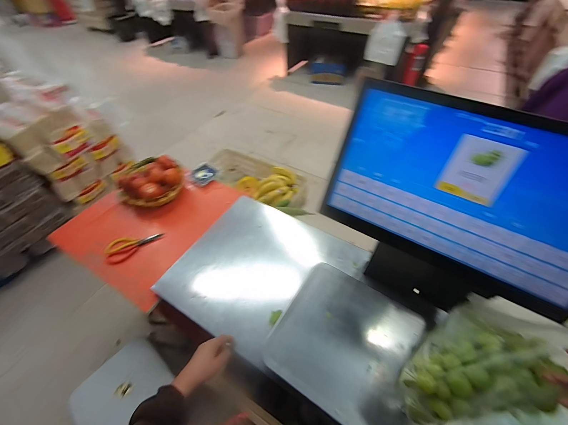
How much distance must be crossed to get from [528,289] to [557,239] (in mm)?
78

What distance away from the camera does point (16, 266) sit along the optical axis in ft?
5.52

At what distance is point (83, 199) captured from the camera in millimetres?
1876

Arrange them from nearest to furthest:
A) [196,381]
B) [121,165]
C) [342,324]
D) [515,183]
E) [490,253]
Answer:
1. [515,183]
2. [490,253]
3. [196,381]
4. [342,324]
5. [121,165]

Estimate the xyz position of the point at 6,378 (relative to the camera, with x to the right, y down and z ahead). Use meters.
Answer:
(-1.556, 0.934, 1.388)

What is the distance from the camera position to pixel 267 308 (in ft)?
2.31

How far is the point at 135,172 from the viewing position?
42.48 inches

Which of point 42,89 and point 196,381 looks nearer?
point 196,381

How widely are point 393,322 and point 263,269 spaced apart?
0.40 meters

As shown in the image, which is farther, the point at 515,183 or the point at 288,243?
the point at 288,243

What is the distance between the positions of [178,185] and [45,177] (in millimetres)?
1275

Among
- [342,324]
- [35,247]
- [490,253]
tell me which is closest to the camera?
[490,253]

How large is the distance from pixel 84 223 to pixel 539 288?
1.36m

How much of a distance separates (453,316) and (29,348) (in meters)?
2.21

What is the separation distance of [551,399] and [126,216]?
4.291ft

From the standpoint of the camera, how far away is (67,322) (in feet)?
5.20

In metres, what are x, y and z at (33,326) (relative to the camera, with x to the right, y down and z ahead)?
(-1.607, 0.732, 1.584)

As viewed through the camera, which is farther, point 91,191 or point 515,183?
point 91,191

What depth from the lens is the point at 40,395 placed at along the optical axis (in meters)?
1.32

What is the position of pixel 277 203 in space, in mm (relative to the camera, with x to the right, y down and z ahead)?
(-33, -46, 1293)

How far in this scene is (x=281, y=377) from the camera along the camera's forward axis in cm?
55.7

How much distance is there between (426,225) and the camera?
377 mm

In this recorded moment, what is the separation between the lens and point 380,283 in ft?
2.40
